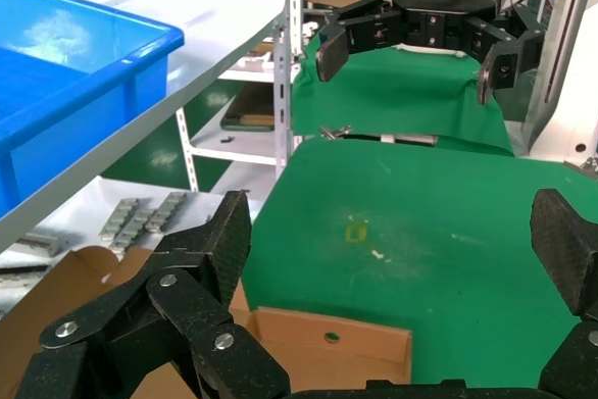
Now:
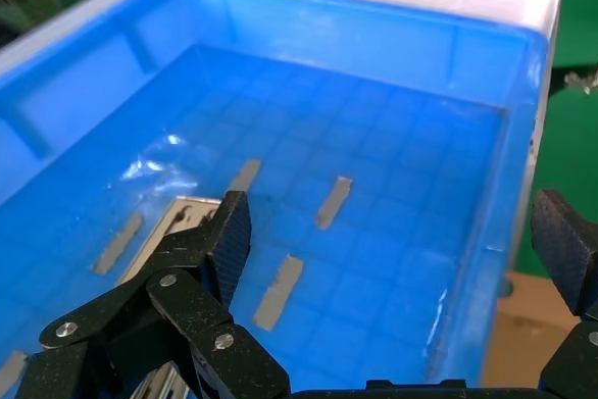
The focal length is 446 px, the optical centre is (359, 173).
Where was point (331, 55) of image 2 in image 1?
[20, 35]
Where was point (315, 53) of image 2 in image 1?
[5, 31]
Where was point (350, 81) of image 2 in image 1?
[35, 58]
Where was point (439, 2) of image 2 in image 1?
hidden
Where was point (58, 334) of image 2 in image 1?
on the gripper
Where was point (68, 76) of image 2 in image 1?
out of view
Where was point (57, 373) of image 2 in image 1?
on the gripper
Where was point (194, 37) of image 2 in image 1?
out of view
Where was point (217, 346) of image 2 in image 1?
on the gripper
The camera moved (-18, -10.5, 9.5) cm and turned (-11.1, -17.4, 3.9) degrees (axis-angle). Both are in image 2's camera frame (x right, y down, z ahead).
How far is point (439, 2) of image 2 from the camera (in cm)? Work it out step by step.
Same point in image 1: hidden, so can't triangulate
Estimated depth: about 47.4 cm
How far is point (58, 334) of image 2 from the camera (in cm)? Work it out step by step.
Same point in image 1: it moves with the camera, so can't triangulate
Estimated depth: about 9.2 cm
